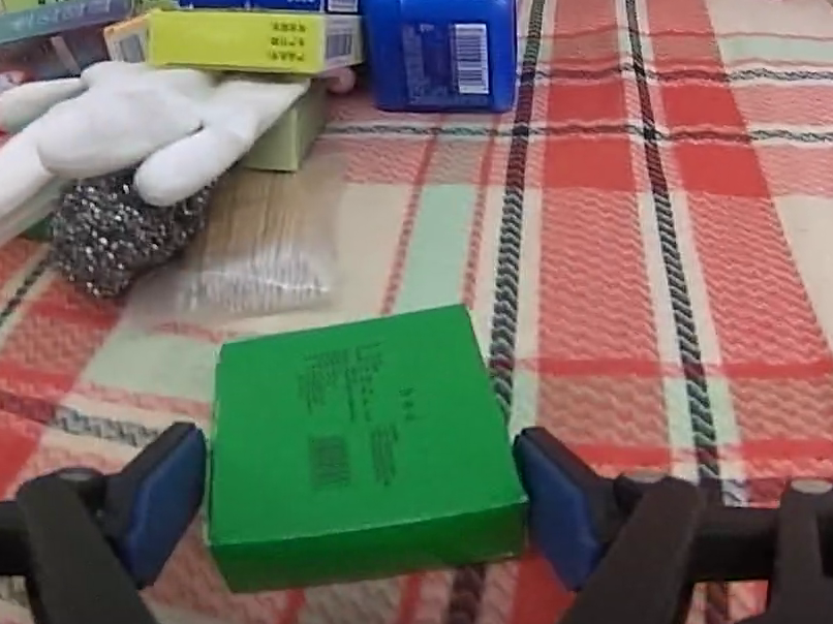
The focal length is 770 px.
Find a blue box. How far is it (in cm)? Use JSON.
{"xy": [436, 13], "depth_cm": 28.4}
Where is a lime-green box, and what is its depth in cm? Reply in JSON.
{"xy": [362, 457], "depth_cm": 13.5}
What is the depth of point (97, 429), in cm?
18.9
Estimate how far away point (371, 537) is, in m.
0.12
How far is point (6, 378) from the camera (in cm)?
20.7
